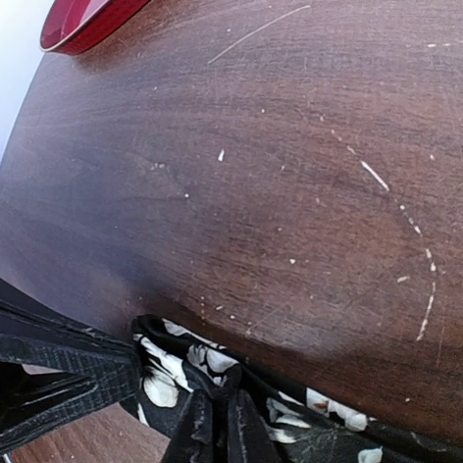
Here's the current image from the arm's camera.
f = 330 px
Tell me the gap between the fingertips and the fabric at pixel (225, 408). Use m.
0.011 m
